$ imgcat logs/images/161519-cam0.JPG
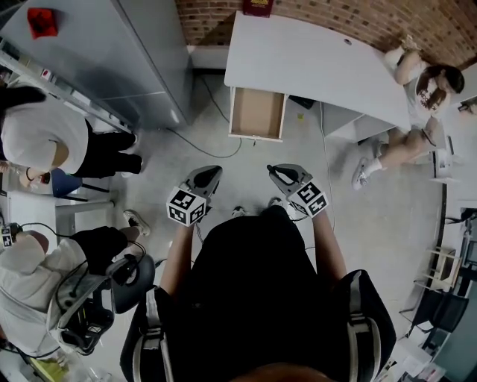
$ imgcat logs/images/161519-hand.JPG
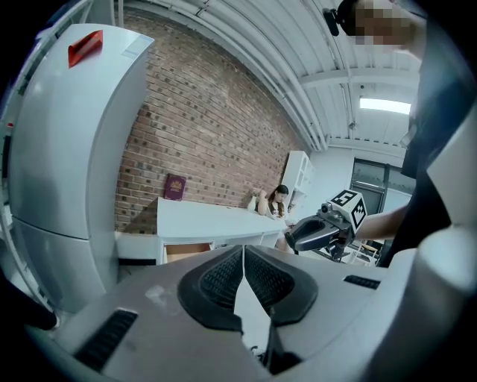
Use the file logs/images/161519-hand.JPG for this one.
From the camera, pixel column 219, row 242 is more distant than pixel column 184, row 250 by 2.1 ft.
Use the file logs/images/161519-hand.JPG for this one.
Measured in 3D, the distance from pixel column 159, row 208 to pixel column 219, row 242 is 2.7 ft.
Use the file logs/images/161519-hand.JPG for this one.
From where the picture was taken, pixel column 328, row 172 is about 7.9 ft away.
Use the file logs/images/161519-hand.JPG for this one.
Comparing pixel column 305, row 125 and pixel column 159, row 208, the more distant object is pixel column 305, row 125.
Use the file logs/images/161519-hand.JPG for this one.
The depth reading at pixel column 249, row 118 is 4.2 ft.
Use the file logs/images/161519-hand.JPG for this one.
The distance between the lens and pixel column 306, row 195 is 7.5 ft.
